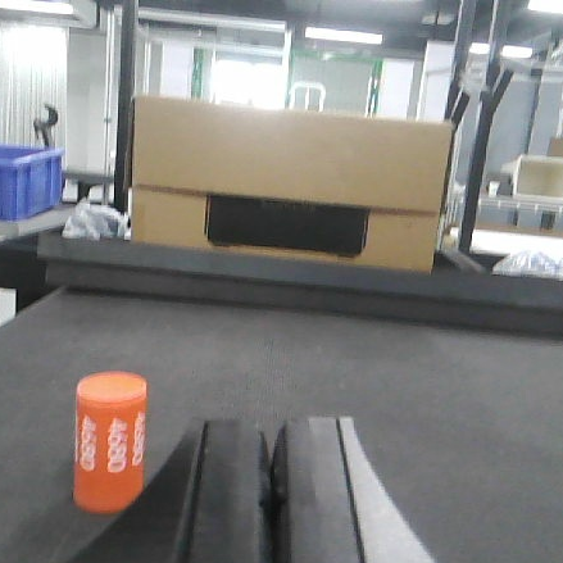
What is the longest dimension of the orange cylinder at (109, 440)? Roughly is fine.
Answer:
~91 mm
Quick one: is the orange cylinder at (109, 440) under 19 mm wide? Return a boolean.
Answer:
false
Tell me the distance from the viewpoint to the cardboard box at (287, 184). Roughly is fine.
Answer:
~924 mm
